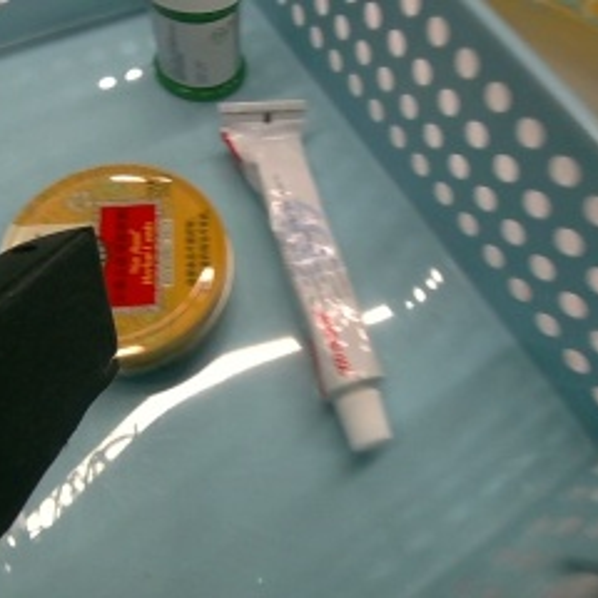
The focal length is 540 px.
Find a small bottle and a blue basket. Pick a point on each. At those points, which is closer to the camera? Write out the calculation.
Small bottle: at (200, 66), depth: about 21.5 cm
Blue basket: at (551, 484), depth: about 18.1 cm
Compare the depths: 18.1 < 21.5
Closer: blue basket
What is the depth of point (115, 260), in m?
0.170
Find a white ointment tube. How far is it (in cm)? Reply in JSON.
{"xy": [262, 125], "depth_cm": 21.2}
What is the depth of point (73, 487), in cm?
16.4
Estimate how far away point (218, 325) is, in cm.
19.1
